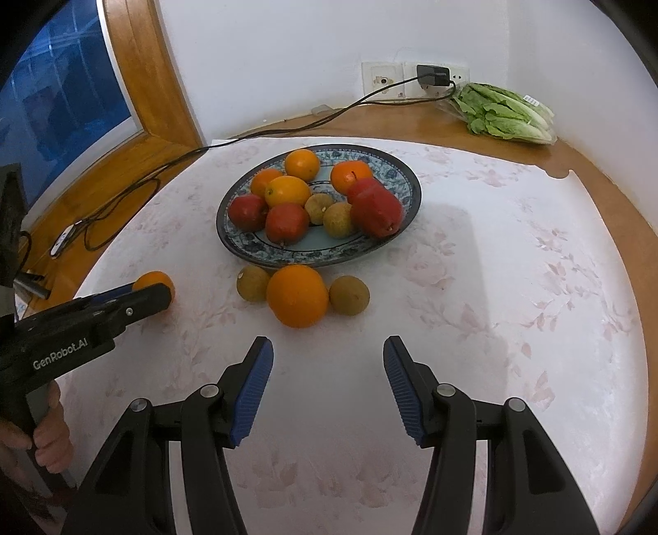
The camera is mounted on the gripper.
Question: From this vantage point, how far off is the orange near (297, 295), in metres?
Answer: 0.131 metres

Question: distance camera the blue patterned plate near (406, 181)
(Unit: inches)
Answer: 8.0 inches

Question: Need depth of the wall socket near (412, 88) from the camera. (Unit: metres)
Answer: 0.397 metres

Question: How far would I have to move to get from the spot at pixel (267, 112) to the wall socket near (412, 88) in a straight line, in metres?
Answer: 0.299 metres

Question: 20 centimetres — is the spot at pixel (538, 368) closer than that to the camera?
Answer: yes

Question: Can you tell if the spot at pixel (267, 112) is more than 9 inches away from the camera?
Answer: yes

